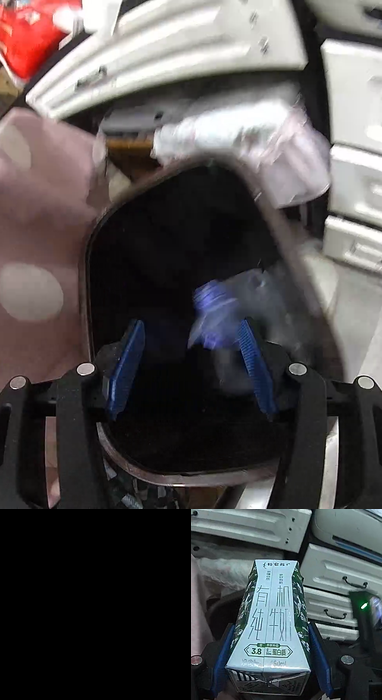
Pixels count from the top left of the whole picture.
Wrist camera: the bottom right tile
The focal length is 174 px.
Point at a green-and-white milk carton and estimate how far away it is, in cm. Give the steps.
Pixel: (270, 624)
Endpoints: (235, 624), (308, 629)
Size in the image = sqrt((308 - 235)**2 + (629 - 624)**2) = 73 px
Actual size ~ 4.6 cm
Distance = focal length * actual size / size in the image = 174 * 4.6 / 73 = 11.0 cm
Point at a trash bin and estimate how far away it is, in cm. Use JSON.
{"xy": [226, 605], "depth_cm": 40.8}
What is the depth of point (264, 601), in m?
0.124
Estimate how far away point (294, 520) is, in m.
0.472
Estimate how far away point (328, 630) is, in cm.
77.6
